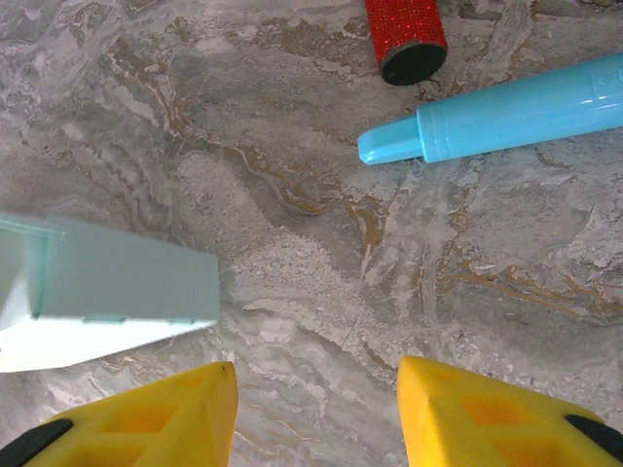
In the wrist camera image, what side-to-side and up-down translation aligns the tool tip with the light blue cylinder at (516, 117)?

Right by 9.8 centimetres, then up by 4.5 centimetres.

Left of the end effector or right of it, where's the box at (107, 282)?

Left.

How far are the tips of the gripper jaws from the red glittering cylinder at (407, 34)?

18.7 centimetres.

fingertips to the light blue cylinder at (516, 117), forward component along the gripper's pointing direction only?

11.9 centimetres.

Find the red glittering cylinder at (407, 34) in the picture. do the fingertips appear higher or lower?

Lower.

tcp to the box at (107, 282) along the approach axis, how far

7.2 centimetres.

